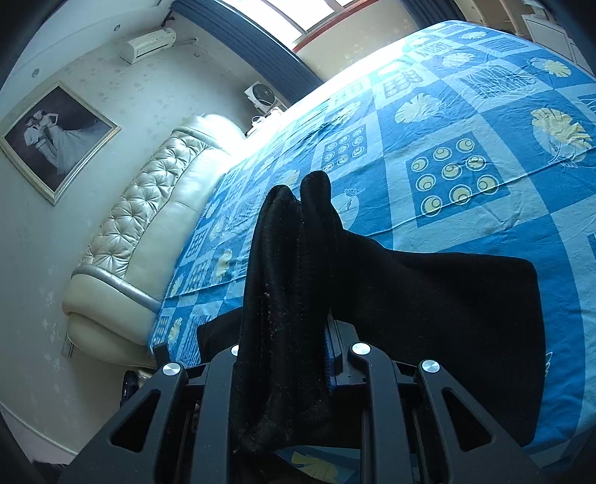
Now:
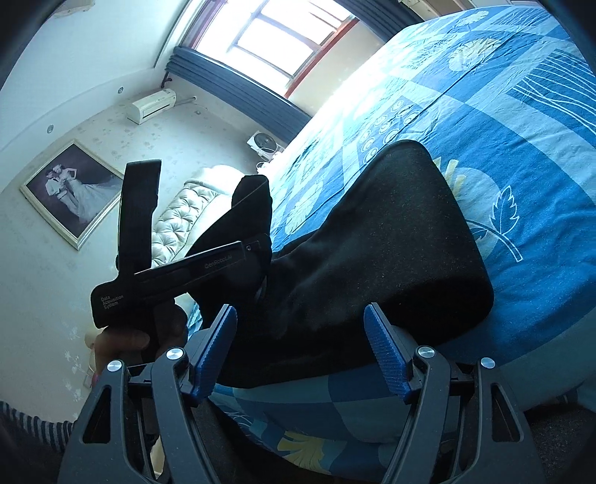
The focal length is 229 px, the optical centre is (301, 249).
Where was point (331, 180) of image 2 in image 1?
[372, 205]
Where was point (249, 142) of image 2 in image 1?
[246, 91]
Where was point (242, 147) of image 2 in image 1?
[238, 96]
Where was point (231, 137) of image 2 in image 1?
[228, 85]
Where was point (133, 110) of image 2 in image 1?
[128, 49]
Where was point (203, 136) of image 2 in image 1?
[199, 81]
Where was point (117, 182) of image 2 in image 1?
[100, 128]
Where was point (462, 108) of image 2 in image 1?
[546, 219]
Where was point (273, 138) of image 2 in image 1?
[272, 91]
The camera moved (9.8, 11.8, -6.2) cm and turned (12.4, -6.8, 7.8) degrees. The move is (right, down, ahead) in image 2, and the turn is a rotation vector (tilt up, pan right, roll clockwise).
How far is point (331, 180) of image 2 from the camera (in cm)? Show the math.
Match in image 1: (372, 205)
Lens distortion: small
Without the rotation = (372, 205) rotated by (-12.4, 6.8, -7.8) degrees = (398, 243)
Disparity in x = 398 − 331 = 67 px
Pixels from centre = 398 − 301 = 97 px
Depth = (focal length × move right − pixels from centre × move ahead) / disparity = (229 × 9.8 − 97 × (-6.2)) / 67 = (2244.2 − (-601.4)) / 67 = 2845.6 / 67 = 42.5 cm
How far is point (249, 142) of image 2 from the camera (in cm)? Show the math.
Match in image 1: (246, 91)
Lens distortion: too large to triangulate
Depth by eye ≈ 262.9 cm
